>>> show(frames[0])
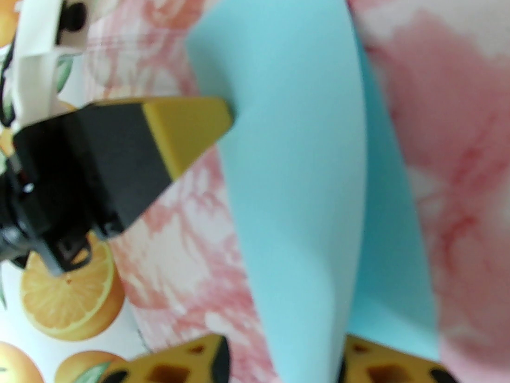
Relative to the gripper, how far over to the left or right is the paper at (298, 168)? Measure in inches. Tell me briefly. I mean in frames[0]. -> Roughly 0.2 inches right.
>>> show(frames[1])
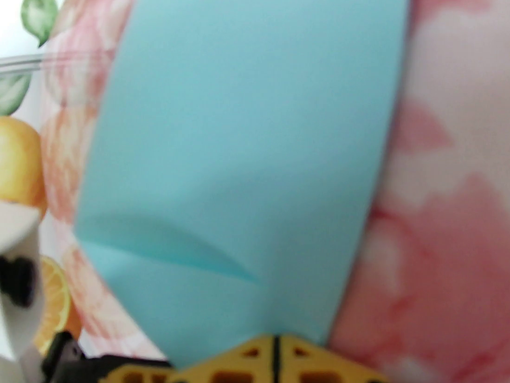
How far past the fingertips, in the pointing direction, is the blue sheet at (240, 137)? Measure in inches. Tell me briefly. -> Estimated 0.8 inches.
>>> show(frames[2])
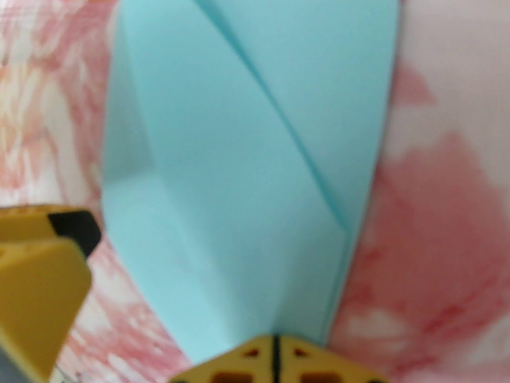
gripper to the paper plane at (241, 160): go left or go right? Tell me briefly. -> Left, judging by the image.
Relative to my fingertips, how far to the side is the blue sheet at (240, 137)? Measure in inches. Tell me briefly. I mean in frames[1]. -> Around 0.5 inches left.
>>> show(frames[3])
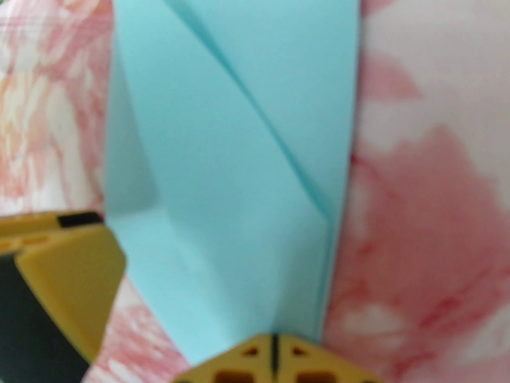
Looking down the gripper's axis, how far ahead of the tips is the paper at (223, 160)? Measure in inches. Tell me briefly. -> Something like 0.9 inches.
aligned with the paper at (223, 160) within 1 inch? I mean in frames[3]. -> No.
